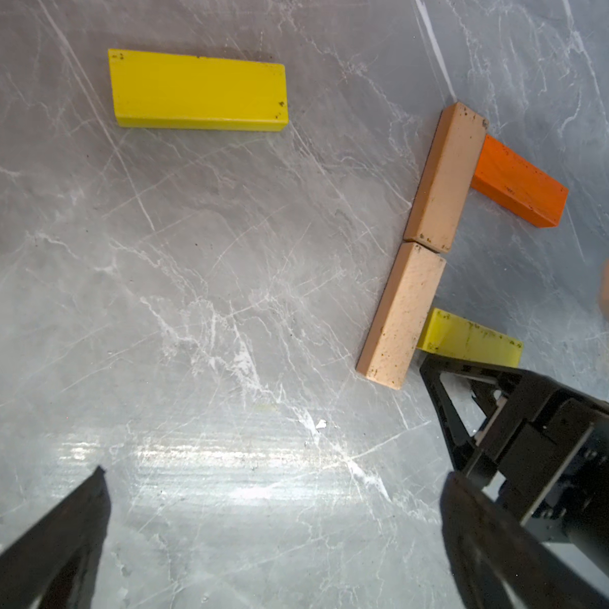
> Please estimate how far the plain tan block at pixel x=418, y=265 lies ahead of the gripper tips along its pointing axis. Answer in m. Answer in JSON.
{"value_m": 0.147}
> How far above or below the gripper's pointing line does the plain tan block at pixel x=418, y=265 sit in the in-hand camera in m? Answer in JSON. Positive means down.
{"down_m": -0.006}
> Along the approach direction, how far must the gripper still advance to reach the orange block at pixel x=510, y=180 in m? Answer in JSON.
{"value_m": 0.187}
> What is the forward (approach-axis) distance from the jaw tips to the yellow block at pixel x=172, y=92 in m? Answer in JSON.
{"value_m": 0.136}
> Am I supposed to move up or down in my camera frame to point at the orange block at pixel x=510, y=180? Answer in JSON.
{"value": "up"}
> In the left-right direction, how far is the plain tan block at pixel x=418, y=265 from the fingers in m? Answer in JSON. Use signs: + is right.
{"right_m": 0.093}
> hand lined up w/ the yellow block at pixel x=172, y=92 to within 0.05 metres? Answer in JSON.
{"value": false}
